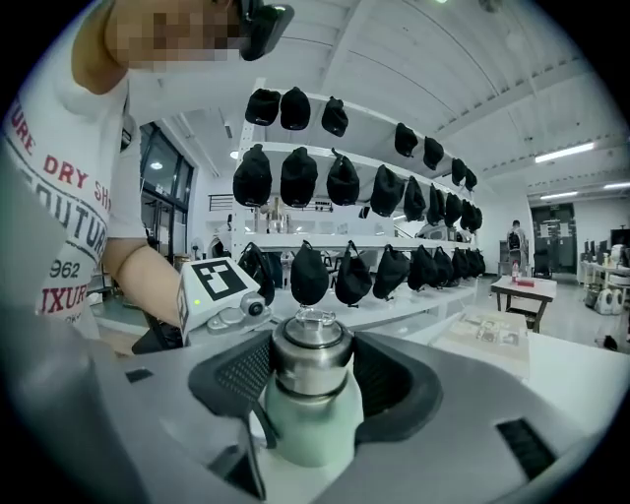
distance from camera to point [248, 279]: 174 mm
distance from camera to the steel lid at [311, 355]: 86 mm
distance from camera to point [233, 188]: 490 mm
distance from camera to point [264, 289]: 518 mm
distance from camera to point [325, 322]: 100 mm
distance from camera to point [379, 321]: 708 mm
